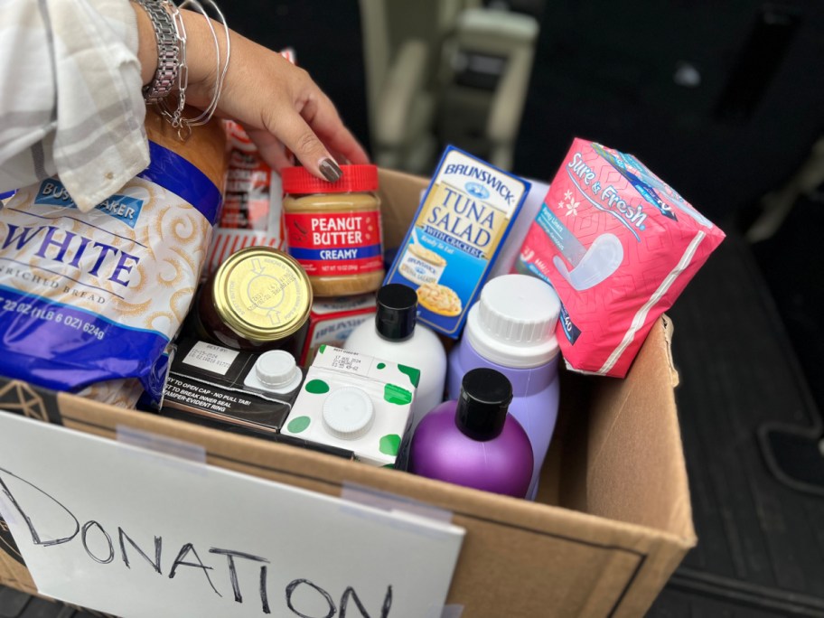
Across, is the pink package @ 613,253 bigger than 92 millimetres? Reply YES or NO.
YES
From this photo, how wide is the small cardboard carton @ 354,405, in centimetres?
7.5 centimetres
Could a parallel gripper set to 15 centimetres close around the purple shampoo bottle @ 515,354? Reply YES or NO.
YES
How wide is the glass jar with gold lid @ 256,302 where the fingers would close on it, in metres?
0.083 metres
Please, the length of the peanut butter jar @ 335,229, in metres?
0.102 metres
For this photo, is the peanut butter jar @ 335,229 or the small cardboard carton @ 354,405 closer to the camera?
the small cardboard carton
